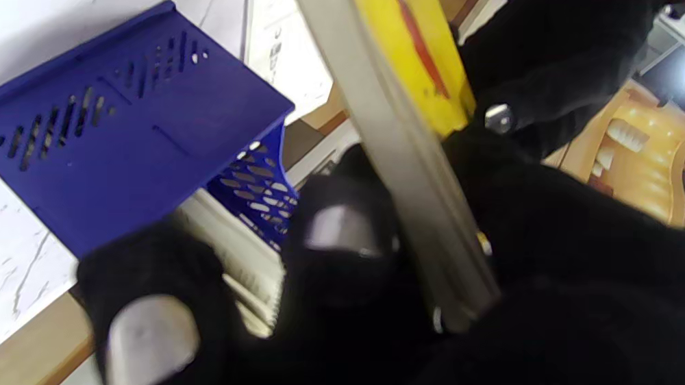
the depth at the spot at pixel (394, 151)? In inches, please. Round it.
Answer: 3
the depth at the spot at pixel (465, 226)? In inches, please. Round it.
Answer: 3
the depth at the spot at pixel (16, 189)? In inches, please. Round it.
Answer: 8
the depth at the spot at pixel (3, 42)? In inches, please. Round it.
Answer: 8
the depth at the spot at pixel (38, 143)? In inches, please. Round it.
Answer: 8
the depth at the spot at pixel (447, 217)? In inches, please. Round it.
Answer: 3
